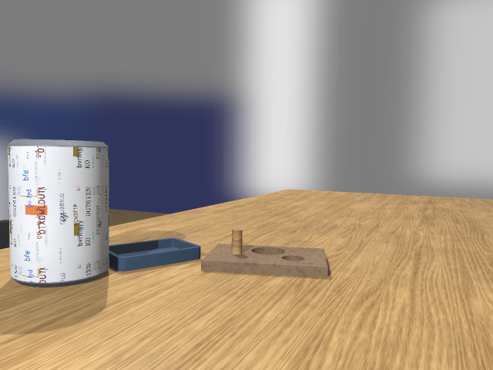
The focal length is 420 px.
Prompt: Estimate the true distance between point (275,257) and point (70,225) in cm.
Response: 18

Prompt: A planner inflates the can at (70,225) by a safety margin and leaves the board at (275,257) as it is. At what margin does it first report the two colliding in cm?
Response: 8

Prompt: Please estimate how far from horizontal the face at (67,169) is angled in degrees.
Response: 90

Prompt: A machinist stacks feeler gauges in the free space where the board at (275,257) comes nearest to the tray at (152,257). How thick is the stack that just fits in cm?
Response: 1

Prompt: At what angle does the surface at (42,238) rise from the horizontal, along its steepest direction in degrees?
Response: 90

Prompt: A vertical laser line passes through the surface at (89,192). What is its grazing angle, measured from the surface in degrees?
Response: 0

